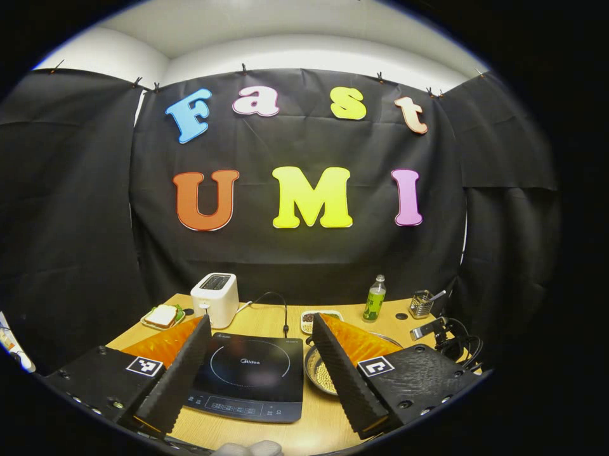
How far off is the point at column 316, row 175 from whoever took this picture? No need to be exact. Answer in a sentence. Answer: The range from the camera to the point at column 316, row 175 is 823 mm.
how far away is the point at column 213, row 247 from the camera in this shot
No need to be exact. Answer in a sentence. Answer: Relative to the camera, the point at column 213, row 247 sits at a depth of 804 mm.
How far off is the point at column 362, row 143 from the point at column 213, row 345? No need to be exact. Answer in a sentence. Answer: The point at column 213, row 345 and the point at column 362, row 143 sit about 1030 mm from each other.
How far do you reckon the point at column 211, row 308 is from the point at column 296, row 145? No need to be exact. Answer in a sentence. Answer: The segment joining the point at column 211, row 308 and the point at column 296, row 145 has a length of 781 mm.
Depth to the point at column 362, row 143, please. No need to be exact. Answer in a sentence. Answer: The camera sees the point at column 362, row 143 at a depth of 830 mm.
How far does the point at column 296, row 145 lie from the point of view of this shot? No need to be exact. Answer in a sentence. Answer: Looking through the camera, the point at column 296, row 145 is about 802 mm away.
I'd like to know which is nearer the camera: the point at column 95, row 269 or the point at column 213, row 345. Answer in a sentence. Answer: Of the point at column 95, row 269 and the point at column 213, row 345, the camera is closer to the point at column 213, row 345.
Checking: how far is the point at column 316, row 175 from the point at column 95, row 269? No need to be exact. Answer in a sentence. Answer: The estimated distance from the point at column 95, row 269 to the point at column 316, row 175 is 1064 mm.
